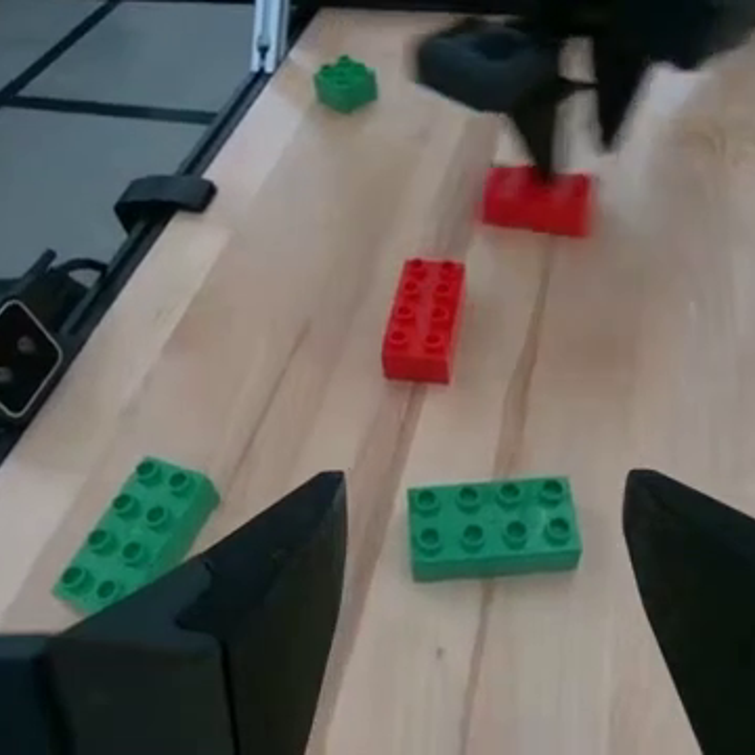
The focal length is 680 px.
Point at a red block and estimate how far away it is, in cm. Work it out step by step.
Location: (422, 321)
Edges: (391, 315), (458, 325)
Size in pixels = sqrt((458 - 391)**2 + (325 - 315)**2) = 68 px
True size ~ 3.1 cm
Depth = focal length * true size / size in pixels = 680 * 3.1 / 68 = 31.0 cm
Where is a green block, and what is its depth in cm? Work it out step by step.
Location: (491, 527)
Edges: (409, 535), (576, 522)
Size in pixels = sqrt((576 - 409)**2 + (535 - 522)**2) = 168 px
True size ~ 6.2 cm
Depth = focal length * true size / size in pixels = 680 * 6.2 / 168 = 25.1 cm
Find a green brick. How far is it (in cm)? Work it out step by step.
Location: (342, 80)
Edges: (319, 99), (372, 69)
Size in pixels = sqrt((372 - 319)**2 + (99 - 69)**2) = 61 px
True size ~ 4.2 cm
Depth = focal length * true size / size in pixels = 680 * 4.2 / 61 = 46.8 cm
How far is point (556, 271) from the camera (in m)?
0.360
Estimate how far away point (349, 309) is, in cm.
35.5
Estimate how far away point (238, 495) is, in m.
0.292
